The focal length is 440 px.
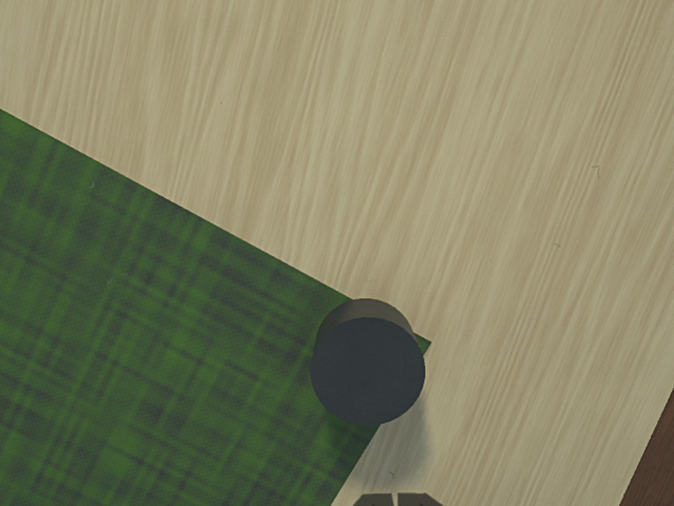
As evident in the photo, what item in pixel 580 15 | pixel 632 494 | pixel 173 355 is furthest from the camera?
pixel 632 494

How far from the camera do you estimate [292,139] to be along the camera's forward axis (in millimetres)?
189

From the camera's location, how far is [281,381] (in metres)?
0.207

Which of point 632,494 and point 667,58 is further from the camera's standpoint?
point 632,494

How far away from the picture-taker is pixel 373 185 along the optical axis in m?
0.191

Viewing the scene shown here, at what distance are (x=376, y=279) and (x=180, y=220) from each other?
0.296 feet

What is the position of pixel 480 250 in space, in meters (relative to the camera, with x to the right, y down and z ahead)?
(0.063, -0.001, 0.195)

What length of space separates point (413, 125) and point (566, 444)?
0.164 metres

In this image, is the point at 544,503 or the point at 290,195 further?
the point at 544,503

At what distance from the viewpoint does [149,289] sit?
20.1cm

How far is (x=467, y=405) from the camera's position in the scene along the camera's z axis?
0.679 feet

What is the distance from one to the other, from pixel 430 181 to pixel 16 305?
7.69 inches

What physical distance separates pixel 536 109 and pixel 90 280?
20.8cm

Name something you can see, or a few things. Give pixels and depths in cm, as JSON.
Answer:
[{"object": "cap", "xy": [367, 363], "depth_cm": 17.5}]

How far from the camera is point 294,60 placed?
0.184m

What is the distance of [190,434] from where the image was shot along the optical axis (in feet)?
0.697

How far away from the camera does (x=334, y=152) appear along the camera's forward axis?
19.0cm

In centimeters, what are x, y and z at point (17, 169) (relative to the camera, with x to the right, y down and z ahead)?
(-13.9, -3.6, 19.3)
